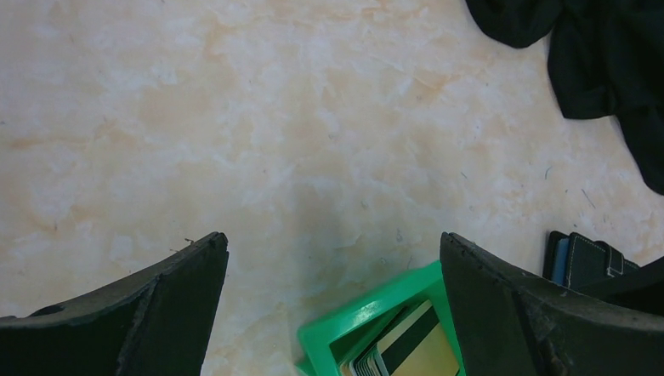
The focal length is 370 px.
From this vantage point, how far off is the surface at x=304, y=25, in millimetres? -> ~327 millimetres
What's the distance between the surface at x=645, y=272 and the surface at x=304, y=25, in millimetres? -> ~296 millimetres
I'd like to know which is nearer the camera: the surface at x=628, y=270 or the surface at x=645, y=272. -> the surface at x=645, y=272
